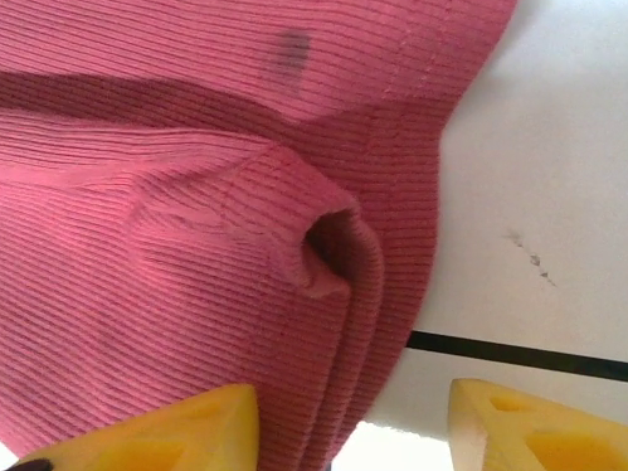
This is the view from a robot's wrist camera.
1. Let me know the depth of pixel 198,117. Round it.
11 cm
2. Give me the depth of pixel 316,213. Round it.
9 cm
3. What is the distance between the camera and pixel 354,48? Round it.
9 cm
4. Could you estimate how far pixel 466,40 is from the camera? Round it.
9 cm
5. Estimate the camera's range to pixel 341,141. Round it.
10 cm
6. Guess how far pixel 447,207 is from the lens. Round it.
10 cm
